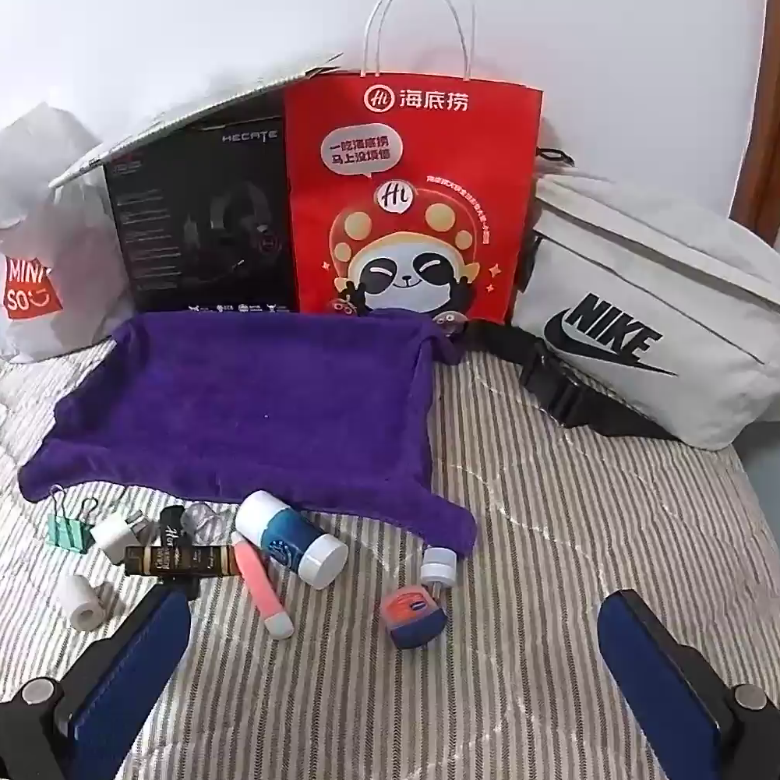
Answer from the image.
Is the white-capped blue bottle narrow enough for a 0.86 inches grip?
No.
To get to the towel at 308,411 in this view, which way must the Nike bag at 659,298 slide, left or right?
Left.
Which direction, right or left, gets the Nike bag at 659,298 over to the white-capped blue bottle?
Left.
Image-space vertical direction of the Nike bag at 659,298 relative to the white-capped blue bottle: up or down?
Up.
